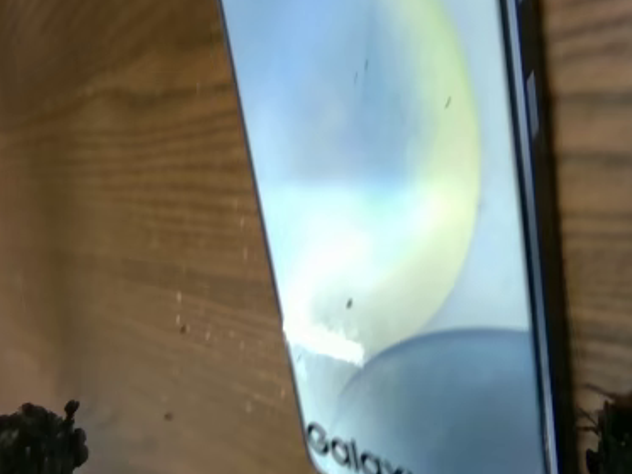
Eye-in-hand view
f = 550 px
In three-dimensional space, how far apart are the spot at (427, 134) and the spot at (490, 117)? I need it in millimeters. Roughly 13 mm
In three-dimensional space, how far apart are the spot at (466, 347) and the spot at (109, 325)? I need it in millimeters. Roughly 212 mm
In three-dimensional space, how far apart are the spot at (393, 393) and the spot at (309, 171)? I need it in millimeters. Roughly 53 mm
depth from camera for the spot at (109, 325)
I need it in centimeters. Roughly 27.1 cm
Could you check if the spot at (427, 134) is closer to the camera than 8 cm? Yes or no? No
